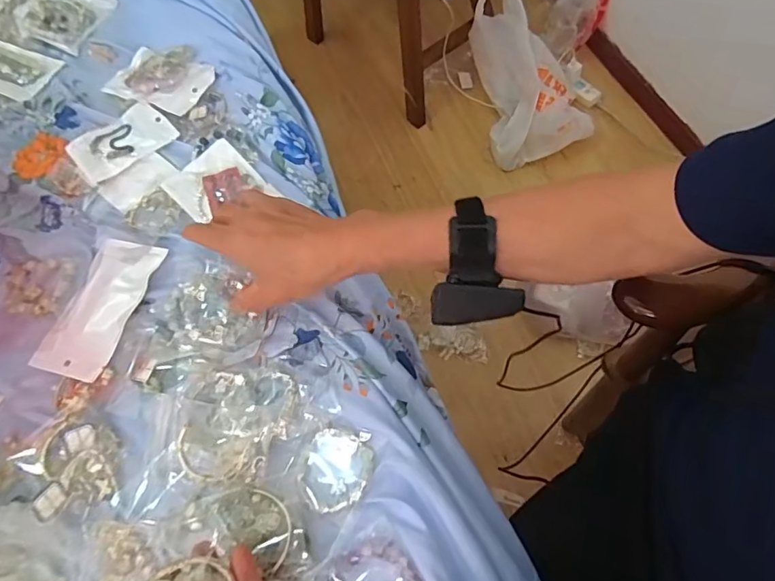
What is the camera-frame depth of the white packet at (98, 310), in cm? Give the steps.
Edges: (141, 244), (60, 375)
Real size parallel to the image plane ≈ 14.0 cm
Apparent size = √((141 − 60)² + (375 − 244)²) = 154 px
Focal length ≈ 500 px
Distance = focal length × real size ÷ apparent size = 500 × 14.0 ÷ 154 = 45.5 cm
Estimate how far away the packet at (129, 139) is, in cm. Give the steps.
Edges: (77, 168), (164, 116)
Real size parallel to the image plane ≈ 10.9 cm
Apparent size = √((164 − 77)² + (168 − 116)²) = 101 px
Distance = focal length × real size ÷ apparent size = 500 × 10.9 ÷ 101 = 54.0 cm
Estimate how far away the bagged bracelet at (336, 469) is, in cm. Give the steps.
Edges: (330, 424), (330, 513)
Real size parallel to the image plane ≈ 6.7 cm
Apparent size = 513 − 424 = 89 px
Distance = focal length × real size ÷ apparent size = 500 × 6.7 ÷ 89 = 37.6 cm
